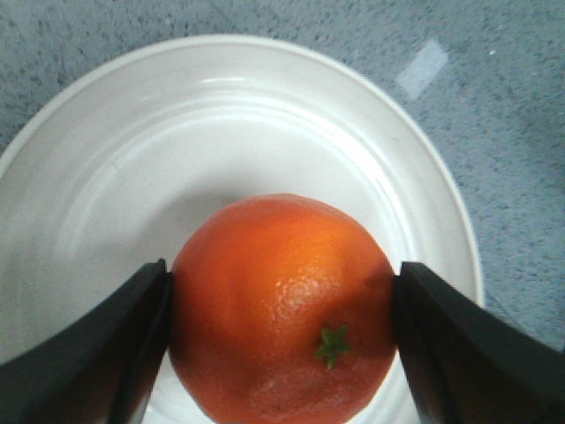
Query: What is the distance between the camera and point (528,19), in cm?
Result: 28 centimetres.
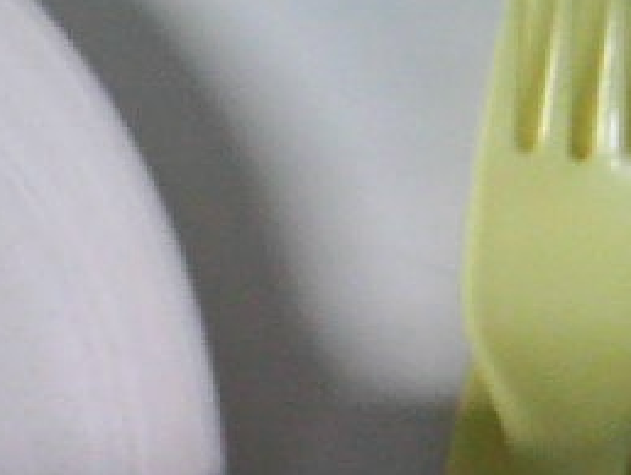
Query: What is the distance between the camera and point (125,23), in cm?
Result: 17 centimetres.
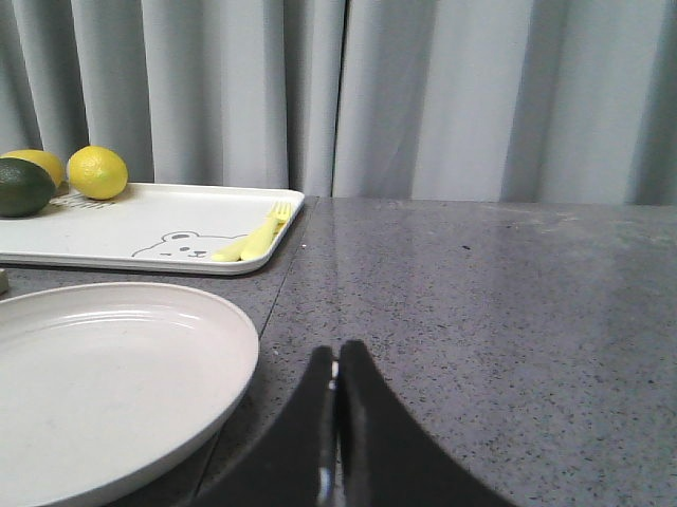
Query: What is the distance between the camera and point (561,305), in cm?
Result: 40 centimetres.
